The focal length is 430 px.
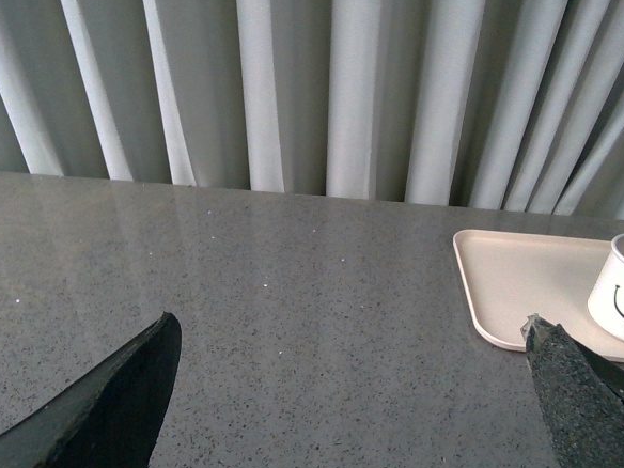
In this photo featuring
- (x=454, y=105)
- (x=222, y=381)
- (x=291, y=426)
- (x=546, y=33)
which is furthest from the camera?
(x=454, y=105)

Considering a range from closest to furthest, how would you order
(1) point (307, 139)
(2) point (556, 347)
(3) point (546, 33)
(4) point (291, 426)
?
(2) point (556, 347) < (4) point (291, 426) < (3) point (546, 33) < (1) point (307, 139)

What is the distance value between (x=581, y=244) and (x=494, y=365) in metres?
0.289

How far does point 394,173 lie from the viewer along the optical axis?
0.710 meters

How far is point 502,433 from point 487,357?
0.082 metres

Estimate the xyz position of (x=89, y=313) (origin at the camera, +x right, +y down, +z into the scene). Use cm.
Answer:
(-24.0, 8.6, 45.5)

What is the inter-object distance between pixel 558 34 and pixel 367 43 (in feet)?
0.808

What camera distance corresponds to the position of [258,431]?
1.116ft

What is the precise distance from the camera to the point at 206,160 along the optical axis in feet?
2.339

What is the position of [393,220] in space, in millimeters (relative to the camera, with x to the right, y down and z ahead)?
(123, -20, 646)

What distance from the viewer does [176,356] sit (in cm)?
9.9

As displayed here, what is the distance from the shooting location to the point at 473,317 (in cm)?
44.5

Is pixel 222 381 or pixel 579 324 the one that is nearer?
pixel 222 381

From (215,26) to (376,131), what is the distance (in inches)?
10.89

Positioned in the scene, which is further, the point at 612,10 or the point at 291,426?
the point at 612,10

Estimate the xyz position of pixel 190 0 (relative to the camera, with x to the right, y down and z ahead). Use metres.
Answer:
(-0.162, -0.313, 0.572)

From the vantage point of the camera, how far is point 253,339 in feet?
1.401

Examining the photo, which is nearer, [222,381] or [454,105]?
[222,381]

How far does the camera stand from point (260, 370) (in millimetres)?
393

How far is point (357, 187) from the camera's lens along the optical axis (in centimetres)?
69.5

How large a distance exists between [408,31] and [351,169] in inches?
8.27

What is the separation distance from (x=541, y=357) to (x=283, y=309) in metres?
0.386

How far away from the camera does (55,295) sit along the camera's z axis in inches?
18.94
